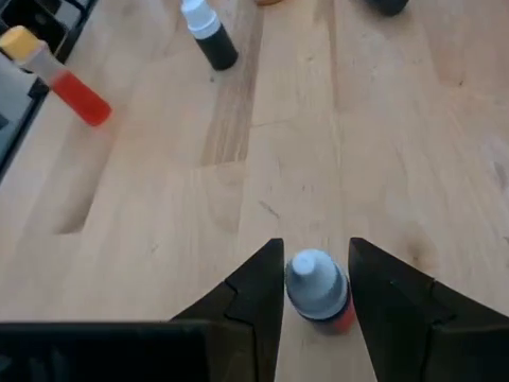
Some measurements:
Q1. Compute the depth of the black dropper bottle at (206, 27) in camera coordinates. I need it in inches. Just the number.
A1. 7.7

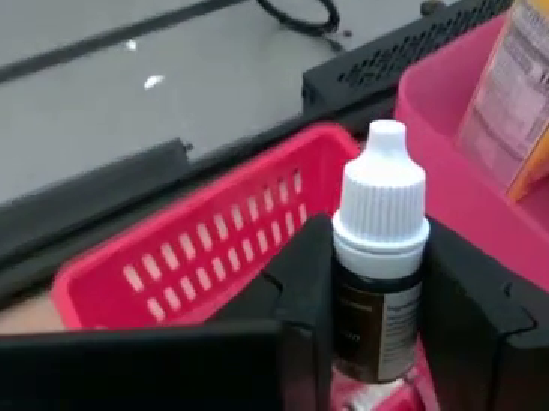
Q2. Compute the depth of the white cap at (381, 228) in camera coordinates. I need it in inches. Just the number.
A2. 3.3

